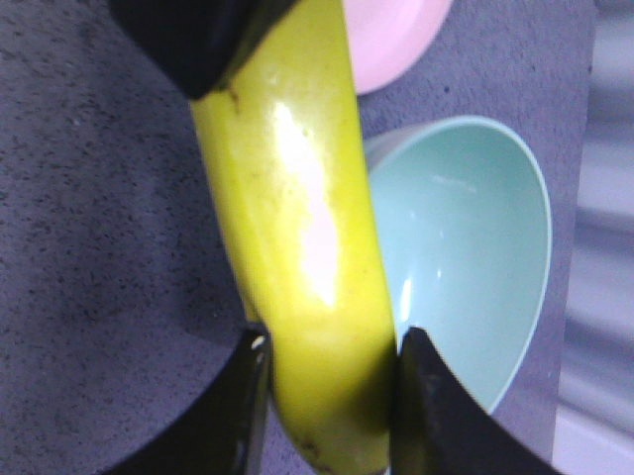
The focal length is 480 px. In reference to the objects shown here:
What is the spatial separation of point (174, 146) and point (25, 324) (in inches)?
4.09

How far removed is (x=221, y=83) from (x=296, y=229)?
3.4 centimetres

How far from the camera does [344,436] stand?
72 mm

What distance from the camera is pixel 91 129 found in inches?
8.52

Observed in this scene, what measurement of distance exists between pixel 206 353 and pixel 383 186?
150mm

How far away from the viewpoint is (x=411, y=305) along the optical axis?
0.353m

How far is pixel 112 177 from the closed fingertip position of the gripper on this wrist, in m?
0.156

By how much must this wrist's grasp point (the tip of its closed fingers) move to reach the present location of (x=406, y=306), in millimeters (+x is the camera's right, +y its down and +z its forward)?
(62, 26, 235)

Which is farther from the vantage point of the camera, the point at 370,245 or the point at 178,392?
the point at 178,392

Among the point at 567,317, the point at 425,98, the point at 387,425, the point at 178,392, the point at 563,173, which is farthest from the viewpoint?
the point at 567,317

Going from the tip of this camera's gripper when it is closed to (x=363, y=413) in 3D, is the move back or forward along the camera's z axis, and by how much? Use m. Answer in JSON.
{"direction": "back", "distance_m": 0.039}

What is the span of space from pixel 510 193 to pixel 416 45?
10.8cm

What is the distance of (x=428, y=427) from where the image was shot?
0.241ft

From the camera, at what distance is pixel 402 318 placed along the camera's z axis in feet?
1.153

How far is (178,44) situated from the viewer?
7.9 centimetres

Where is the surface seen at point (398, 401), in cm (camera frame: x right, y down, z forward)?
(1.6, 3.6, 10.1)

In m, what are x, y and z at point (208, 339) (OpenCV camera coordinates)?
(-0.064, 0.064, 0.278)

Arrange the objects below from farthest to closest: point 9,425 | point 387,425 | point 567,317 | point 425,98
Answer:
1. point 567,317
2. point 425,98
3. point 9,425
4. point 387,425

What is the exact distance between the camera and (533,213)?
304 mm

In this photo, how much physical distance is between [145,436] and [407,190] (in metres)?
0.215

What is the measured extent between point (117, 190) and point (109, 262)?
0.035 meters

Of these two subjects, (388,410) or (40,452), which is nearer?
(388,410)

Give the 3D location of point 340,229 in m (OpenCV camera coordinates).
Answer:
(0.004, 0.000, 0.107)

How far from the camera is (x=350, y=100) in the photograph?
0.110m

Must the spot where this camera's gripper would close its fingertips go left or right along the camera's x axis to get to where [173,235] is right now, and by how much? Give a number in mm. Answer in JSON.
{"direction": "left", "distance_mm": 77}

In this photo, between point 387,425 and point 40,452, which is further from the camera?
point 40,452

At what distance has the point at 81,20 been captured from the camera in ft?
0.674
